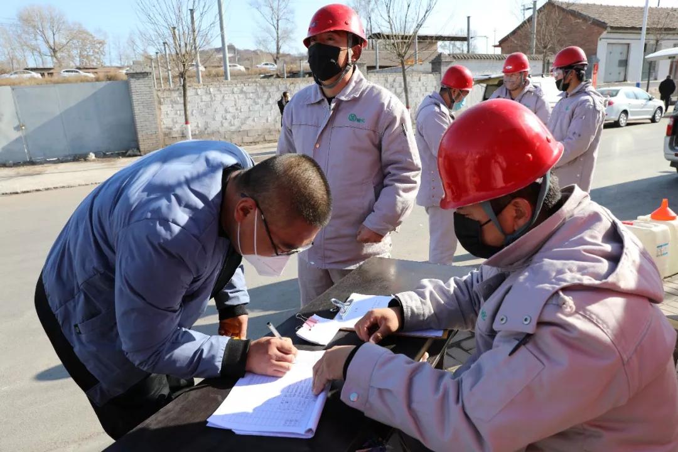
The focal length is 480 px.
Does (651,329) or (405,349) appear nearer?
(651,329)

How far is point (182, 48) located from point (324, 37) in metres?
12.4

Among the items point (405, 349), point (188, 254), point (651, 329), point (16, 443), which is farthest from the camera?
point (16, 443)

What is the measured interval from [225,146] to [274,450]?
1097 millimetres

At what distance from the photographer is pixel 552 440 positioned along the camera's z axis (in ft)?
4.04

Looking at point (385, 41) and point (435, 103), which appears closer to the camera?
point (435, 103)

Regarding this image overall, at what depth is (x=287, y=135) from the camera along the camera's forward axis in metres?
3.06

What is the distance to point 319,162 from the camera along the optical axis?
110 inches

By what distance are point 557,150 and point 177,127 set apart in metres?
13.7

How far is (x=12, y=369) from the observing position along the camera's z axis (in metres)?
3.38

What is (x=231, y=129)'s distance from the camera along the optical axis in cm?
1444

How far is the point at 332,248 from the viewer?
279 centimetres

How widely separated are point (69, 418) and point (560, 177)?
13.9 ft

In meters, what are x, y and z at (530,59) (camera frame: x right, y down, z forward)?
(8.74, -7.59, 22.17)

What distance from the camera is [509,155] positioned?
1.29m

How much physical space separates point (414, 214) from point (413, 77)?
11357 millimetres

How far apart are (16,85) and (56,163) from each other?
7.04ft

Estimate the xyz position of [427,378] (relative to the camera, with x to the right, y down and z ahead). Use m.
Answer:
(0.24, 0.41, 1.29)

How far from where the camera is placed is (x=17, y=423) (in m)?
2.83

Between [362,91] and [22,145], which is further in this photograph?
[22,145]

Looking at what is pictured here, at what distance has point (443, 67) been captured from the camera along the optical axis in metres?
17.6

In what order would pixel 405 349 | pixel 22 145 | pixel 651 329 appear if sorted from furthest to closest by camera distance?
1. pixel 22 145
2. pixel 405 349
3. pixel 651 329

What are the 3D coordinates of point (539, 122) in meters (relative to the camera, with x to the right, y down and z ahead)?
(0.57, -0.29, 1.37)
